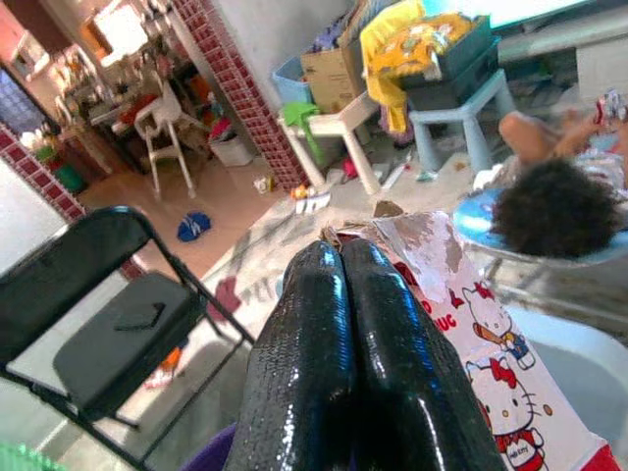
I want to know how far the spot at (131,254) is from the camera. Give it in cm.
98
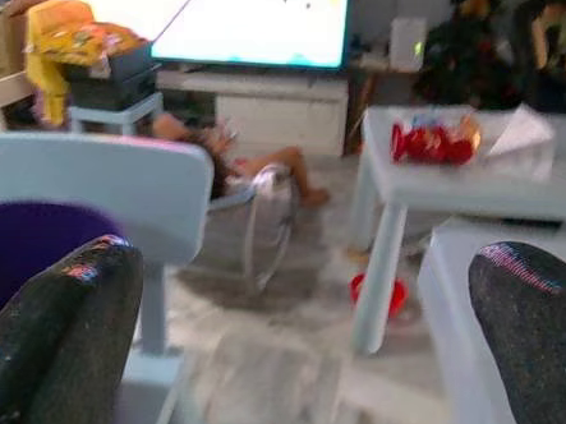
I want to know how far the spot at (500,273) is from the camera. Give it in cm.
9
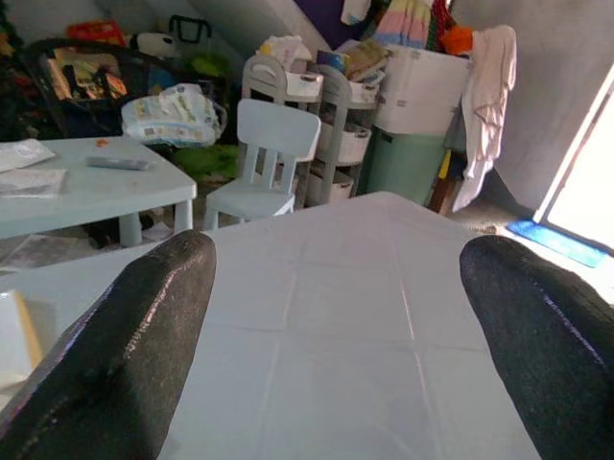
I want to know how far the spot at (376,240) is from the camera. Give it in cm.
48
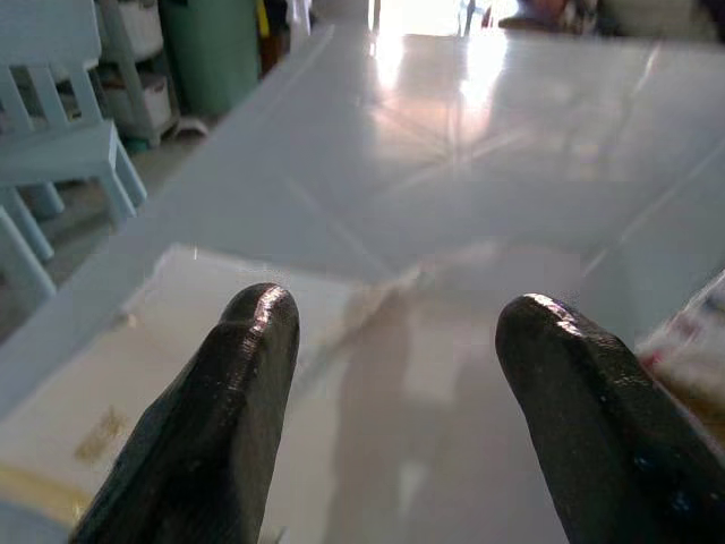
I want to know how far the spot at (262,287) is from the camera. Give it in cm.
10
